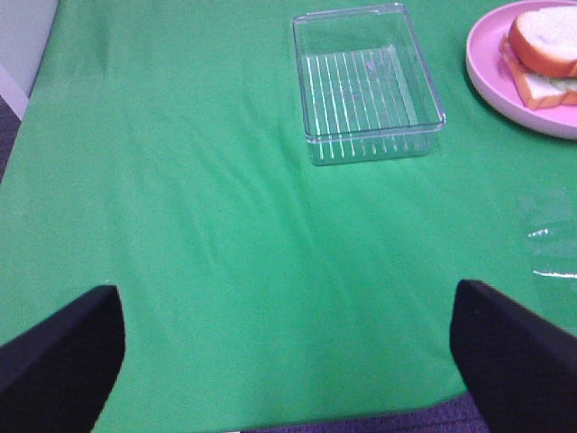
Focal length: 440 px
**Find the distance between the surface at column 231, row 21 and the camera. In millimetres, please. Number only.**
610

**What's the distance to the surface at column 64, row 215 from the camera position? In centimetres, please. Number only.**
45

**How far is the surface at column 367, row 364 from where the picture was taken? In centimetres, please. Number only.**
34

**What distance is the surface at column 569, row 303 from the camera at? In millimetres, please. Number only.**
360

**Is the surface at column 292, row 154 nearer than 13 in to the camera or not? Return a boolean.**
false

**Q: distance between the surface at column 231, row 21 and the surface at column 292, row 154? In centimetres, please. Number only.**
25

